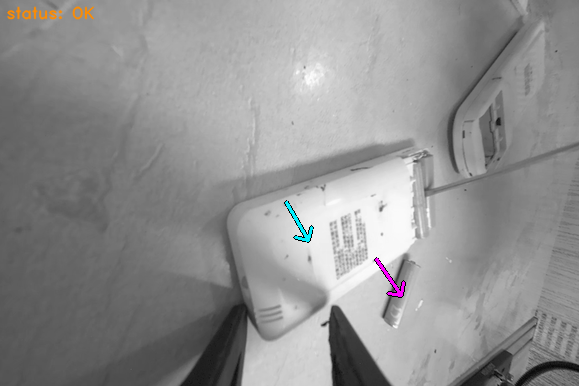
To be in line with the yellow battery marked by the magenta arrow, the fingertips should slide 3 inches right.
